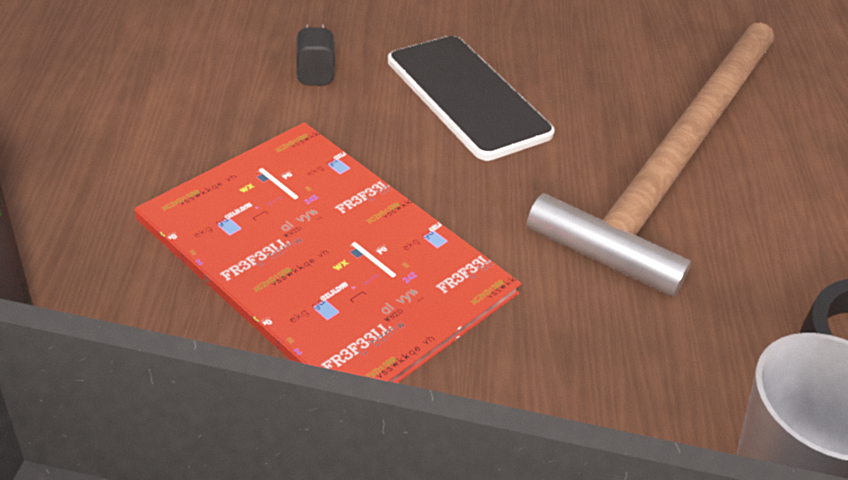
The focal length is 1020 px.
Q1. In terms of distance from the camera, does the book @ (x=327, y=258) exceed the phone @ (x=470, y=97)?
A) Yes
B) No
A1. B)

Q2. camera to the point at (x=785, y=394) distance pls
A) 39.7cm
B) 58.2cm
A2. B)

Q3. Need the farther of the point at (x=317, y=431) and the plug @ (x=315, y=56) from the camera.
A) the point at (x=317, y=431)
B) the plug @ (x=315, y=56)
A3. B)

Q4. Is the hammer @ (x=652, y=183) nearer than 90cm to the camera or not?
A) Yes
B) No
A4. A)

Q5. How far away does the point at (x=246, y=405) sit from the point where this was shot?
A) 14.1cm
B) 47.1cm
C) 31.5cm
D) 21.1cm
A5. B)

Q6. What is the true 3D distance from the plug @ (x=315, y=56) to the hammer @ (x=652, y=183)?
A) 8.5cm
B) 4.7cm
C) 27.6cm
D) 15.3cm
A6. C)

